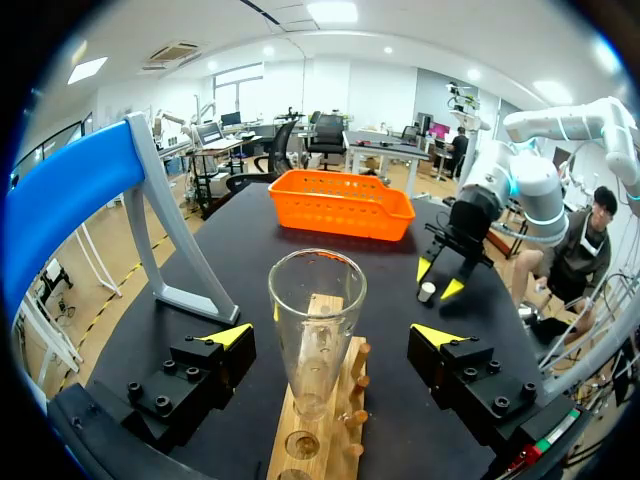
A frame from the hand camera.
**Question:** Is the point at column 323, row 110 nearer the camera than the point at column 269, row 340 is?
A) No
B) Yes
**Answer:** A

**Question:** Which one's further back, the point at column 370, row 158 or the point at column 272, row 210?
A) the point at column 272, row 210
B) the point at column 370, row 158
**Answer:** B

**Question:** Depth to the point at column 381, row 275, please.
A) 8.7 inches
B) 13.7 inches
C) 21.5 inches
**Answer:** B

**Question:** Compute the depth of the point at column 406, row 206 in camera coordinates.
A) 17.6 inches
B) 12.4 inches
**Answer:** A

**Question:** Is the point at column 391, row 342 less than 20 inches out from the lens?
A) No
B) Yes
**Answer:** B

**Question:** What's the distance between the point at column 381, row 275 and the point at column 272, row 210?
A) 12.4 inches
B) 23.6 inches
C) 44.9 inches
D) 85.4 inches
**Answer:** A

